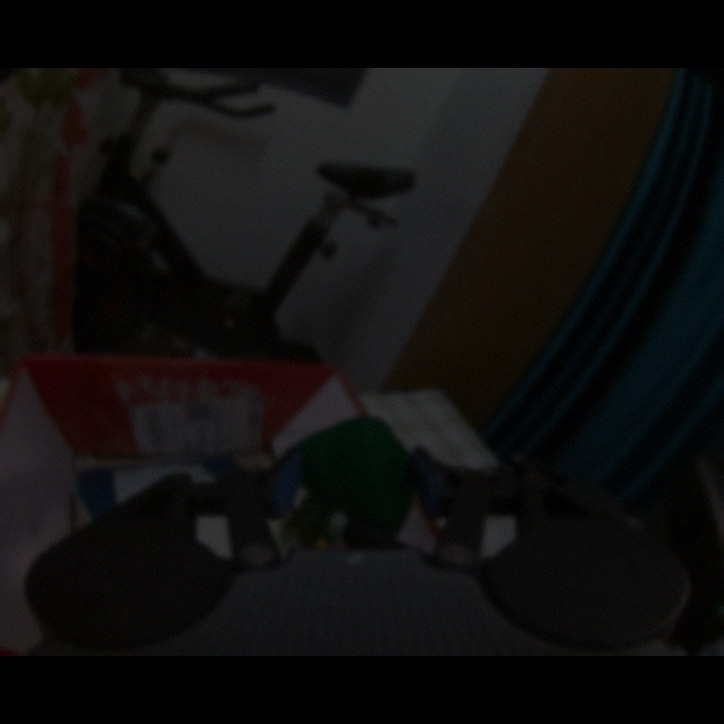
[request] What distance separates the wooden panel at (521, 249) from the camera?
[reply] approximately 57.5 centimetres
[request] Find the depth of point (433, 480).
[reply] approximately 11.0 centimetres
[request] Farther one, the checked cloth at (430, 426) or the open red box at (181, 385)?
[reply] the checked cloth
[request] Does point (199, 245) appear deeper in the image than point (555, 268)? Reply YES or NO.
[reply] YES
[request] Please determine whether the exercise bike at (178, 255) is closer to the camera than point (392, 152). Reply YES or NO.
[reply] YES
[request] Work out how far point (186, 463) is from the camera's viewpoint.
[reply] approximately 30.2 centimetres
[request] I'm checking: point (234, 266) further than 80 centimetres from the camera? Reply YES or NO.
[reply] YES
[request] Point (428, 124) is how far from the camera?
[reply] approximately 89.3 centimetres
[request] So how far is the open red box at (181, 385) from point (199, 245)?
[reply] approximately 95.7 centimetres
